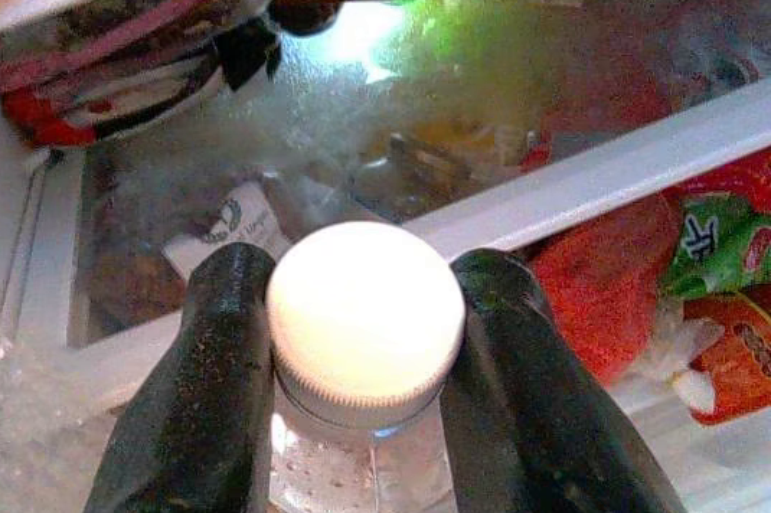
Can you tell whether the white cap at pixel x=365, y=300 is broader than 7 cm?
nope
